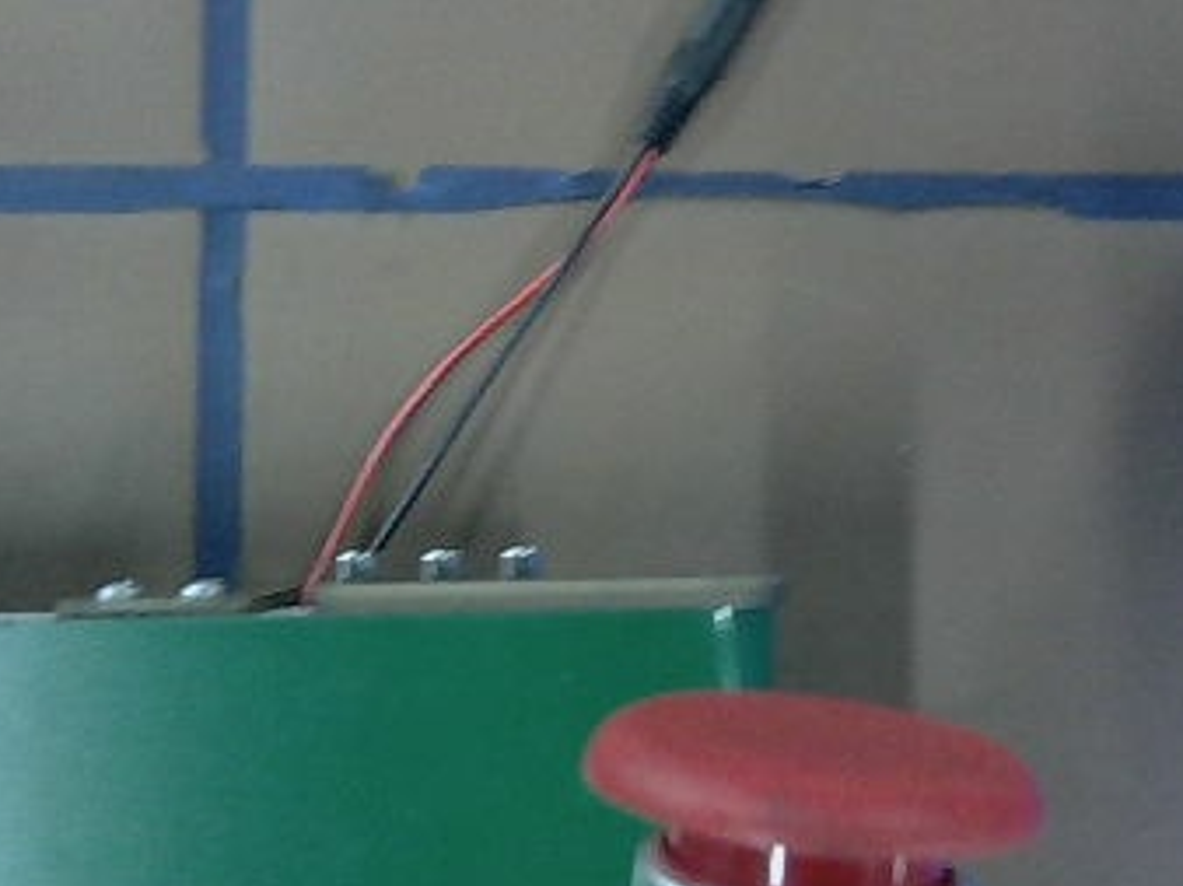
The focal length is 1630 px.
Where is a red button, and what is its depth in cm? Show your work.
Pixel: (817, 789)
Opposite edges: (594, 786), (1037, 823)
Size in pixels = sqrt((1037 - 594)^2 + (823 - 786)^2) = 445 px
Real size ≈ 4.1 cm
Depth = focal length * real size / size in pixels = 1630 * 4.1 / 445 = 15.0 cm
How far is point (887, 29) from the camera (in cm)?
38.5
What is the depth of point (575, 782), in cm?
31.4
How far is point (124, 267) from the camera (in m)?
0.380
